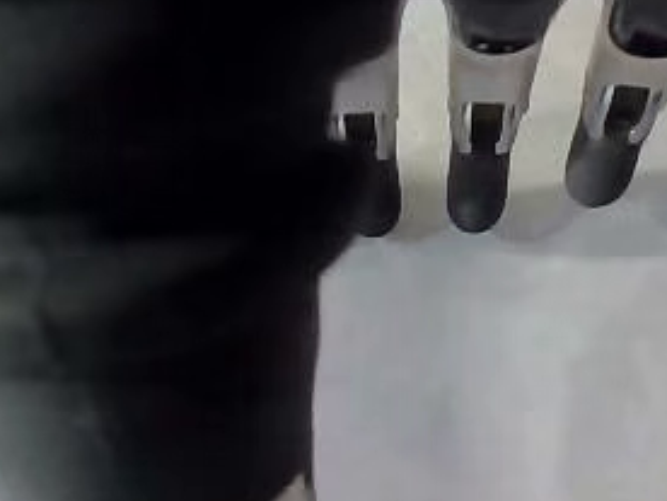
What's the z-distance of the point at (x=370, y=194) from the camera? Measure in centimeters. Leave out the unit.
16.6

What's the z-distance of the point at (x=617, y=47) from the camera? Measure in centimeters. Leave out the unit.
12.7

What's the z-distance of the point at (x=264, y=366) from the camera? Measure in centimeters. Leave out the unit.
5.5

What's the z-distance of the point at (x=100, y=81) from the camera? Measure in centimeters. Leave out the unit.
4.6

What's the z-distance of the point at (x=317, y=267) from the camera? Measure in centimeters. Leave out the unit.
5.8

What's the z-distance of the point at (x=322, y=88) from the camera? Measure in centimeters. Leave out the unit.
5.4

